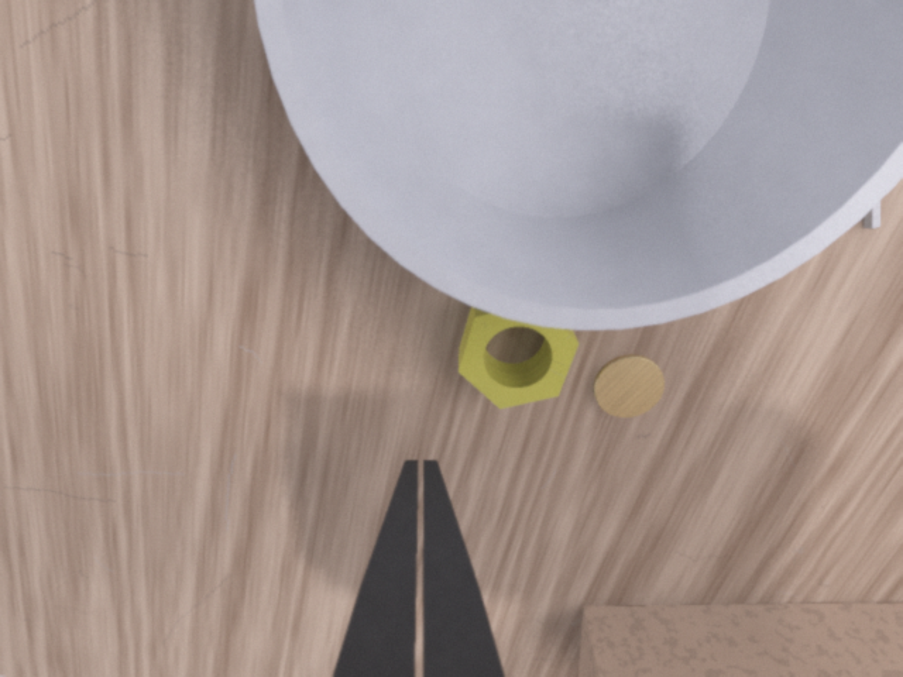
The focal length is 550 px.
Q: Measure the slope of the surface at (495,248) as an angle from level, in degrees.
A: 83°.
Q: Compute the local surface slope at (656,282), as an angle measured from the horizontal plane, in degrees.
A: 87°.
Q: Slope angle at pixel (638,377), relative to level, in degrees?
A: 0°.
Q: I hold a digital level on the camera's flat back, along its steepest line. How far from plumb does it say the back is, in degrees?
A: 66°.
